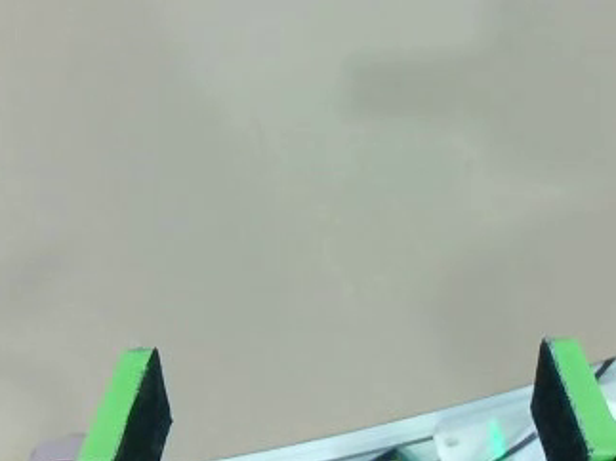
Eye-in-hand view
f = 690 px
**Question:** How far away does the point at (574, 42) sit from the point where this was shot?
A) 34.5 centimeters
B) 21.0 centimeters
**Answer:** A

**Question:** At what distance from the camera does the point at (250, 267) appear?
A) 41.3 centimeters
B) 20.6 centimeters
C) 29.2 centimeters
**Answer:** A

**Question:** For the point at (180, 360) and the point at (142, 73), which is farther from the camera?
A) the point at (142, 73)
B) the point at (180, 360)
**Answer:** B

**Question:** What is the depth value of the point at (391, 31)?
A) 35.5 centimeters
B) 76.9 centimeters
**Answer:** A

